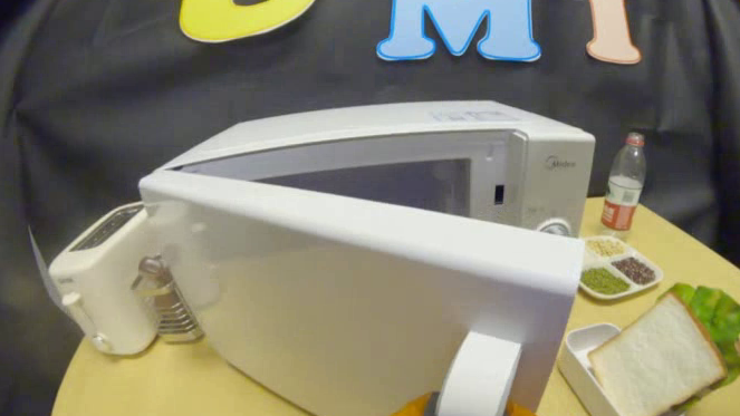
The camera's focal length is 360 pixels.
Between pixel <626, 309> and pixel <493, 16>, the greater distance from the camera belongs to pixel <493, 16>.
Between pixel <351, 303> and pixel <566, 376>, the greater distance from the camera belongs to pixel <566, 376>.
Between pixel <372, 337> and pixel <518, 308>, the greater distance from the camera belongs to pixel <372, 337>.
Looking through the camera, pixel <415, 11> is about 25 inches away.
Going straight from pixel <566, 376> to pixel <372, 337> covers 11 inches.
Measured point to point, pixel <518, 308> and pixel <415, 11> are 28 inches apart.
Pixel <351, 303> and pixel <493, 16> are 30 inches apart.
